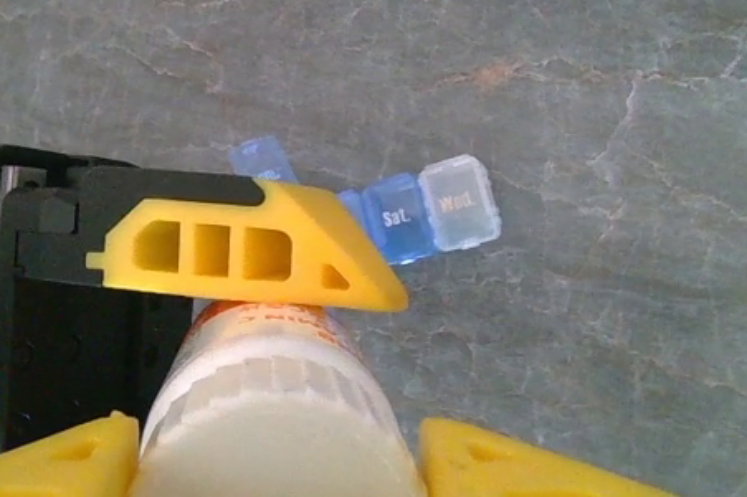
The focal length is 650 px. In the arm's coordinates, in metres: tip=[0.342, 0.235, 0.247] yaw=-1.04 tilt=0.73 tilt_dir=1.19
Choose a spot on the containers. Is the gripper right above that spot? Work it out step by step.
Containers: pixel (417, 210)
Going straight down, the gripper lands at: (285, 450)
Error right in the image ~ -0.043 m (as if seen from straight overhead; perspective puts the point's pixel right of the landing spot)
Error up in the image ~ 0.055 m
Image right, in the arm's axes = (cos(yaw), sin(yaw)) = (cos(-1.04), sin(-1.04)) = (0.506, -0.862)
Image up, in the arm's axes = (-sin(yaw), cos(yaw)) = (0.862, 0.506)
Move = error right * image right + error up * image up = -0.043 * (0.506, -0.862) + 0.055 * (0.862, 0.506) = (0.026, 0.065) m
New position = tip + move = (0.342, 0.235) + (0.026, 0.065) = (0.368, 0.300) m
Distance to move = sqrt(0.026**2 + 0.065**2) = 0.070 m
Lined up (within 0.02 m)? 0.070 >= 0.02, so no
